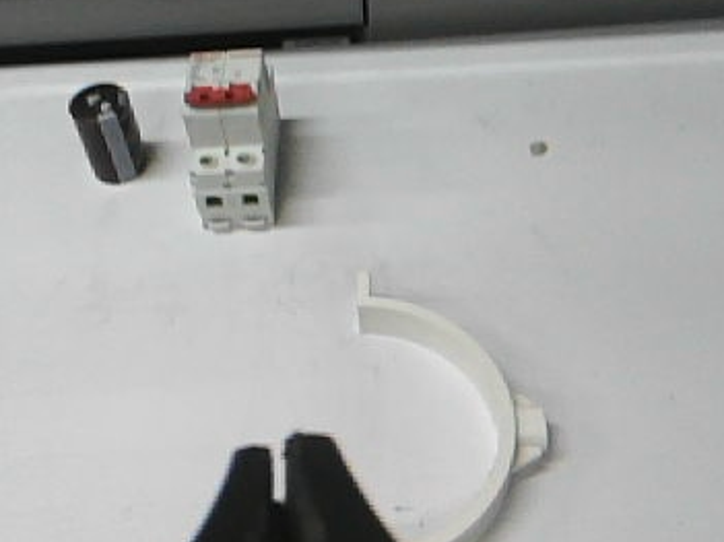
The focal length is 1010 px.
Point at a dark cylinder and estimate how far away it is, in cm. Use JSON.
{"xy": [100, 108], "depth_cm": 49.3}
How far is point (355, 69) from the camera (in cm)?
55.7
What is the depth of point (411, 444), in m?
0.41
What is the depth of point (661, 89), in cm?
51.9
